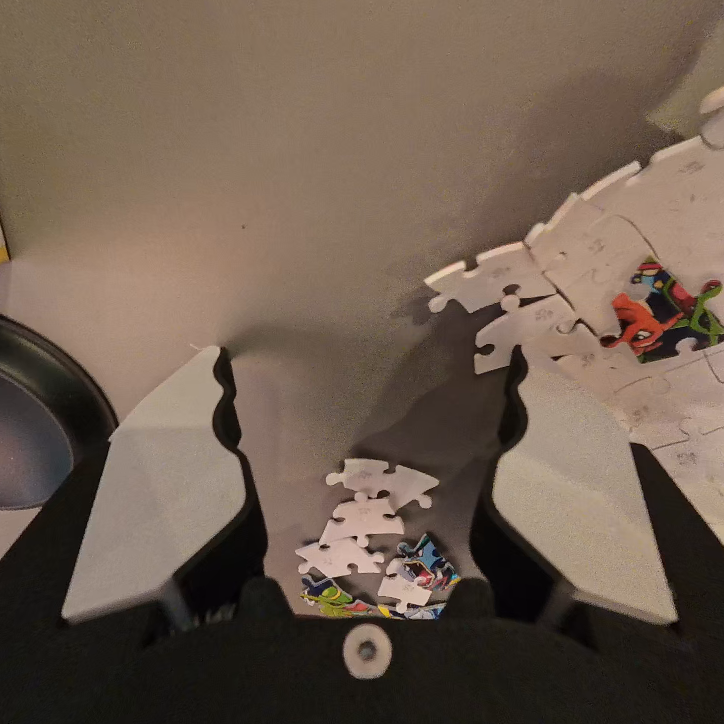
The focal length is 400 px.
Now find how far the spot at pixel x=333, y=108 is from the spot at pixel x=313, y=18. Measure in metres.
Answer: My estimate is 0.018 m.
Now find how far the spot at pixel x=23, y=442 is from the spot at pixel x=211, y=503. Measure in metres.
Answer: My estimate is 0.117 m.
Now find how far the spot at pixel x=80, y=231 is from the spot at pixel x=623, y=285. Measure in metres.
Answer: My estimate is 0.164 m.
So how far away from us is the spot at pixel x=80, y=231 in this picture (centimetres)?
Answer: About 12.2 cm from the camera.
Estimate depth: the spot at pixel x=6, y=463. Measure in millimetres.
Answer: Maybe 147 mm.
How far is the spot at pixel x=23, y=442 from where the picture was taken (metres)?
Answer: Estimated at 0.143 m.
